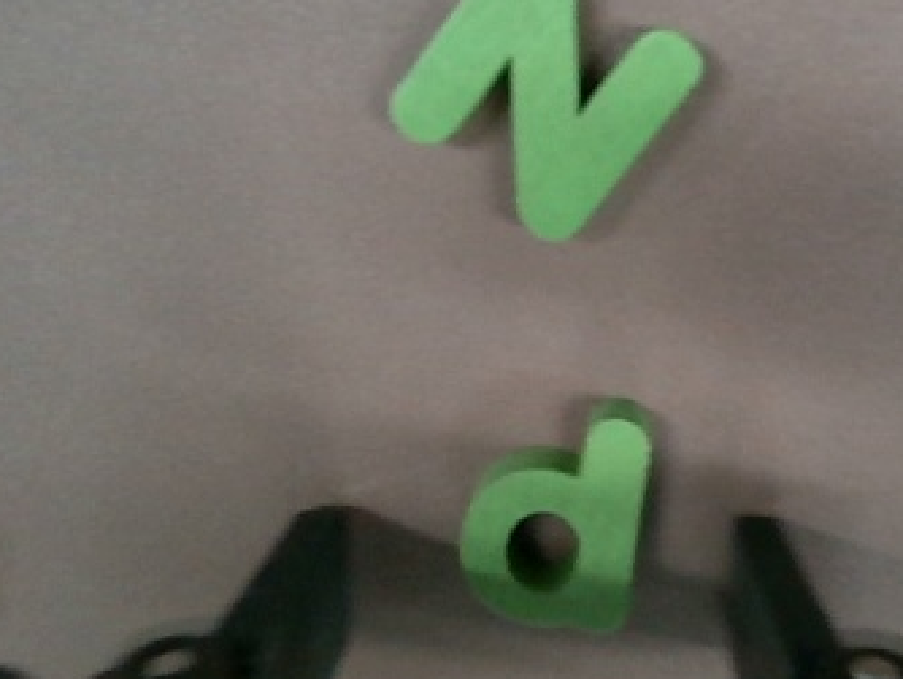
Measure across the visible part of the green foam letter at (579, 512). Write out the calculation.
Physical size ≈ 2.3 cm
Edges: (474, 498), (638, 521)
Apparent size = √((638 − 474)² + (521 − 498)²) = 166 px
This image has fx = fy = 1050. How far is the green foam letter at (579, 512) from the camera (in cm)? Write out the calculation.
Distance from the camera = focal length × physical size ÷ apparent size = 1050 × 2.3 ÷ 166 = 14.5 cm
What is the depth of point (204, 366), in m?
0.152
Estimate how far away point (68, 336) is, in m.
0.152
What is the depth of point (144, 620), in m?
0.161
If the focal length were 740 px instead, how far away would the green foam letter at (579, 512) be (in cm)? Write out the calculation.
Distance from the camera = focal length × physical size ÷ apparent size = 740 × 2.3 ÷ 166 = 10.3 cm
